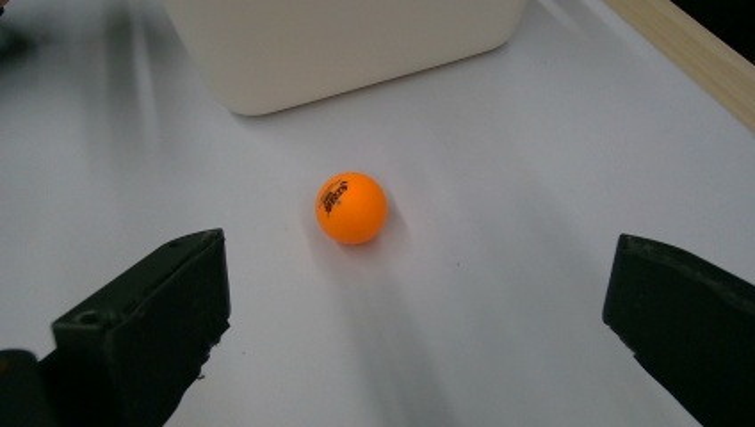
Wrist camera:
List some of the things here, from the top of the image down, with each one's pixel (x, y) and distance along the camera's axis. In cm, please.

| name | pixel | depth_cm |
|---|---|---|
| white plastic bin | [259, 57] | 23.1 |
| orange ping pong ball | [351, 209] | 20.4 |

